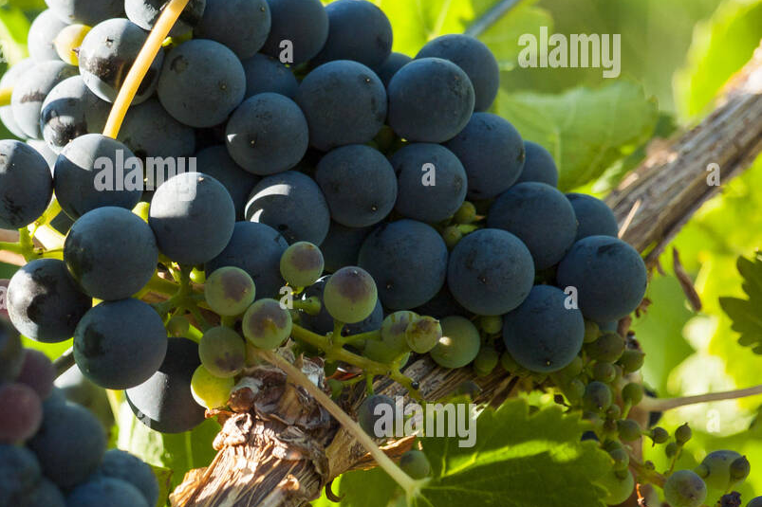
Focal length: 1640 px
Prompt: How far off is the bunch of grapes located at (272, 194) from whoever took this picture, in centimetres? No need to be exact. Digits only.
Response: 33

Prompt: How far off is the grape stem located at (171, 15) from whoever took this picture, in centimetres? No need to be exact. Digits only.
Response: 32

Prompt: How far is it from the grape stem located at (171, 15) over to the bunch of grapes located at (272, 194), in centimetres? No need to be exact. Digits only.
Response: 4

